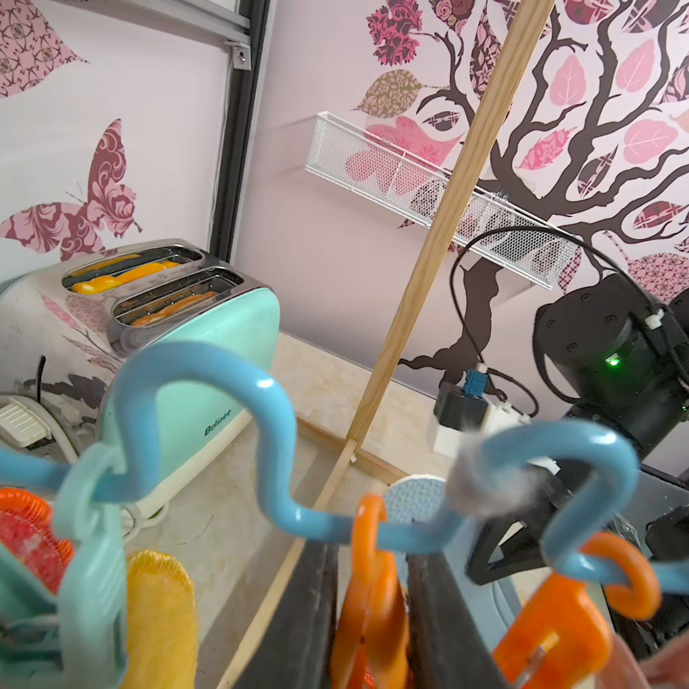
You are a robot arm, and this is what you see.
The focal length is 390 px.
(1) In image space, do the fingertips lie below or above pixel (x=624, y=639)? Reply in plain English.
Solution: The fingertips appear above pixel (x=624, y=639) in the picture.
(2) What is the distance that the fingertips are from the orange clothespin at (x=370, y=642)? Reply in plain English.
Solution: The orange clothespin at (x=370, y=642) sits 2.1 centimeters from the gripper's fingertips.
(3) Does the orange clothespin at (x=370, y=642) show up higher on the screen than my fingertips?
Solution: No.
